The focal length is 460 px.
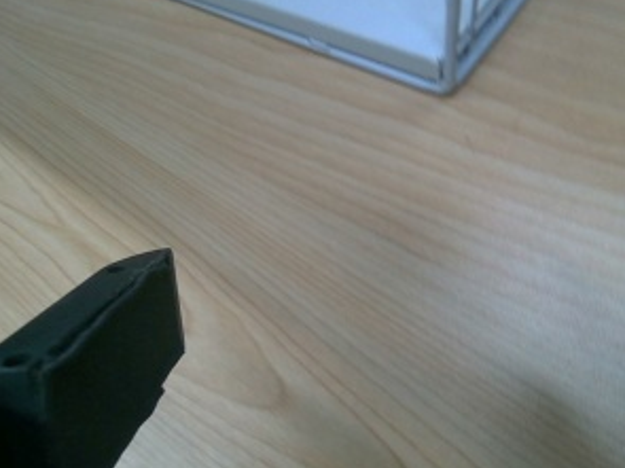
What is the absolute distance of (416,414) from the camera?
4.72 inches

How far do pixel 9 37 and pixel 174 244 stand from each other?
172mm

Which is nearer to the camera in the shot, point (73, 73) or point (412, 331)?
point (412, 331)

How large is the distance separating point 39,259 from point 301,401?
0.356 ft

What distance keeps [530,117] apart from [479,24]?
0.149 feet

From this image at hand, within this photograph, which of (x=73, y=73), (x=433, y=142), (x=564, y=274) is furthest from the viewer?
(x=73, y=73)

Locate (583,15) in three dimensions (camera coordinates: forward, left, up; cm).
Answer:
(18.0, -11.4, 9.2)

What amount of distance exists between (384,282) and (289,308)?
30 millimetres

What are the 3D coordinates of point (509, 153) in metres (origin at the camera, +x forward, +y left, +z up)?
(0.154, -0.069, 0.028)

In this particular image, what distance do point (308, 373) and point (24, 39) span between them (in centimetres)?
22.9

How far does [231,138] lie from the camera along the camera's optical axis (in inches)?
7.21

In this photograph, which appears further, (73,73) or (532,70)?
(73,73)

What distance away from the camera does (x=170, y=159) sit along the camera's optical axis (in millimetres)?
184

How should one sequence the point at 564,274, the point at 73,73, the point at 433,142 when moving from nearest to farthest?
the point at 564,274, the point at 433,142, the point at 73,73

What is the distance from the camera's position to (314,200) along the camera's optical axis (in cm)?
16.1

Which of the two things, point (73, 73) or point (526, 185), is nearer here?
point (526, 185)

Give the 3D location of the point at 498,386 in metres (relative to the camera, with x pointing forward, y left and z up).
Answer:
(0.119, -0.050, -0.041)

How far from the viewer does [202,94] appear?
200 millimetres

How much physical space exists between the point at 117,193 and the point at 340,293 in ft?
0.314

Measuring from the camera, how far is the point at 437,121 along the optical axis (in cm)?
16.7

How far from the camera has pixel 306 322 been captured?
0.139 m

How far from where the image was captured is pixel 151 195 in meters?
0.176

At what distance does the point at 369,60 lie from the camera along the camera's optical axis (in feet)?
0.604
